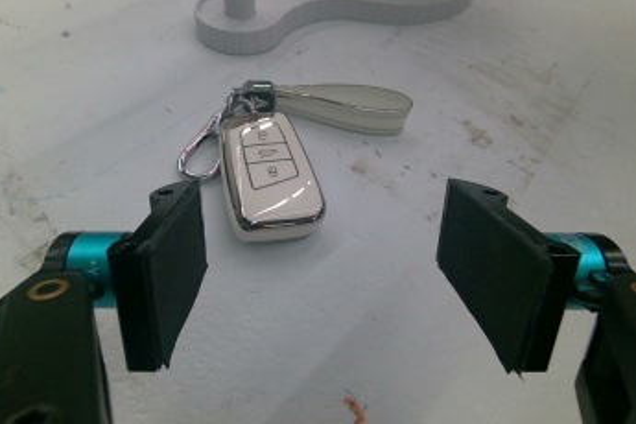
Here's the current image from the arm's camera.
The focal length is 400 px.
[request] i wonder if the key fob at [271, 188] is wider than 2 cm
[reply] Yes.
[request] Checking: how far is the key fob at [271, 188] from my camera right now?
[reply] 17.0 cm.
